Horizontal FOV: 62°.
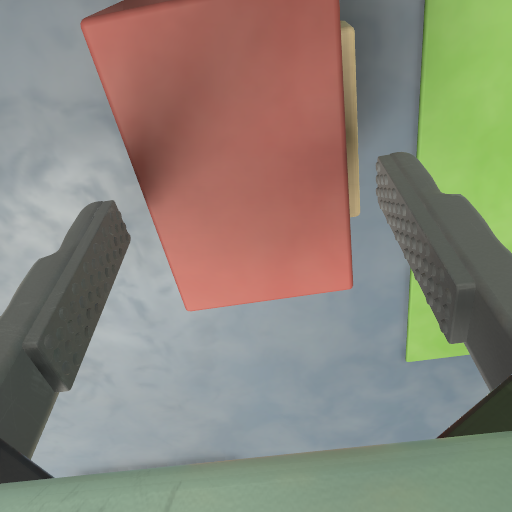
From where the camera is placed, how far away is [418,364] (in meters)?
0.353

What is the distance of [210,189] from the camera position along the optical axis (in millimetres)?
143

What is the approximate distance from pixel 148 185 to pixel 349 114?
75mm

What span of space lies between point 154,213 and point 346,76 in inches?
3.17

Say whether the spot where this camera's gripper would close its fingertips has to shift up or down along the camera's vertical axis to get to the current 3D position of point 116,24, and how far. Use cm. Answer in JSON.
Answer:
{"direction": "up", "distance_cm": 4.4}

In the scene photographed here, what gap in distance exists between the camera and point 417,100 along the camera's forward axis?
22.5cm

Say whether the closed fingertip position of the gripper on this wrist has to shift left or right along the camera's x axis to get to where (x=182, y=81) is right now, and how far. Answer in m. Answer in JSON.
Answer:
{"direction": "left", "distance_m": 0.018}

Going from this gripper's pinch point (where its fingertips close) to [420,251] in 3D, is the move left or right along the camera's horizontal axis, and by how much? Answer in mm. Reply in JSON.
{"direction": "right", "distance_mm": 40}

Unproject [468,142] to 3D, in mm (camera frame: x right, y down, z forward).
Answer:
(118, -63, 235)

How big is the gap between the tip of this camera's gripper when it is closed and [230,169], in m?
0.013

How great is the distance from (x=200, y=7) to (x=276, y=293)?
4.05 inches

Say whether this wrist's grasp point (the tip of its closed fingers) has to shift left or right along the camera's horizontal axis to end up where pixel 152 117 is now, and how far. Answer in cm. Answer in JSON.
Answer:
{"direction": "left", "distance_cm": 2.8}

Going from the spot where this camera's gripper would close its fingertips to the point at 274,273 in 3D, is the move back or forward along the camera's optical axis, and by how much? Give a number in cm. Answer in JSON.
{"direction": "forward", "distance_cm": 3.2}

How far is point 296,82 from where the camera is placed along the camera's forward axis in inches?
4.86

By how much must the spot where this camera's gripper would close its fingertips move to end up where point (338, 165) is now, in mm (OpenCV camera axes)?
(30, -12, 5)

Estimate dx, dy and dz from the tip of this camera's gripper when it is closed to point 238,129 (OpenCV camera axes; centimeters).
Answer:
(-0.2, -2.1, -0.2)

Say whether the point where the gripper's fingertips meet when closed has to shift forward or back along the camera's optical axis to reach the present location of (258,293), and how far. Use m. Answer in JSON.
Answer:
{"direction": "forward", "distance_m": 0.038}

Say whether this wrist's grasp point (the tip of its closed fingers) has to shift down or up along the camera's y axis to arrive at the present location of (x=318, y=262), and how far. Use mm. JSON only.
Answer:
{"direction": "down", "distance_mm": 20}

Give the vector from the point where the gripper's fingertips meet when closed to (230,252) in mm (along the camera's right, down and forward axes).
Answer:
(-7, 16, 25)

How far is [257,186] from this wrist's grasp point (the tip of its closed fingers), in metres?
0.011
